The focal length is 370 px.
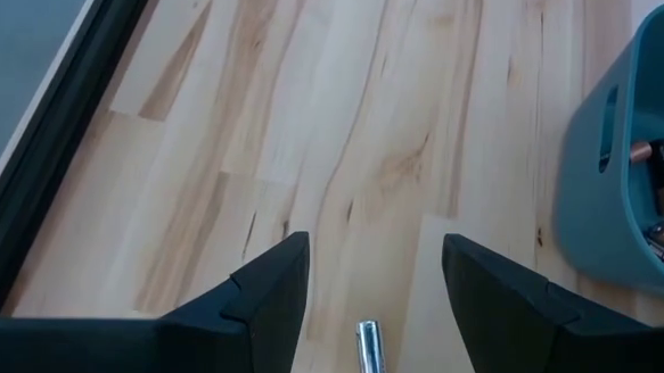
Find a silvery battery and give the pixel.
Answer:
[369, 353]

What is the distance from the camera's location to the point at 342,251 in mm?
220

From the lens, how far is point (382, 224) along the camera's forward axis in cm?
22.5

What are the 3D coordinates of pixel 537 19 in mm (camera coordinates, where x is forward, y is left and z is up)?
(269, -153, 125)

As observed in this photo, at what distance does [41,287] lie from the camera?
0.219 metres

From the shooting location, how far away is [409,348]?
202 millimetres

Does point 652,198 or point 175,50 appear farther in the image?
point 175,50

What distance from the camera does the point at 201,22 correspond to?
27.4 centimetres

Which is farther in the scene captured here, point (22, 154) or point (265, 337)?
point (22, 154)

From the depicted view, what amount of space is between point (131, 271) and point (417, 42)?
0.241 meters

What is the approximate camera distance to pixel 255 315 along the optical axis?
2.45 inches

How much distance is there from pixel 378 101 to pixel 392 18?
0.233 feet

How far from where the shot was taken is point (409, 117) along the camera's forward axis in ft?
0.810

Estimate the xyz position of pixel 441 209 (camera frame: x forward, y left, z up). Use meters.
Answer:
(0.227, -0.068, -0.015)

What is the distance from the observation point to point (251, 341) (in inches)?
2.37

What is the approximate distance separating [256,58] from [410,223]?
157 millimetres

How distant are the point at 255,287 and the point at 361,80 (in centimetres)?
21.0

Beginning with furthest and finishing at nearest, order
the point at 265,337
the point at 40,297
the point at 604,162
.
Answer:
the point at 40,297 > the point at 604,162 > the point at 265,337
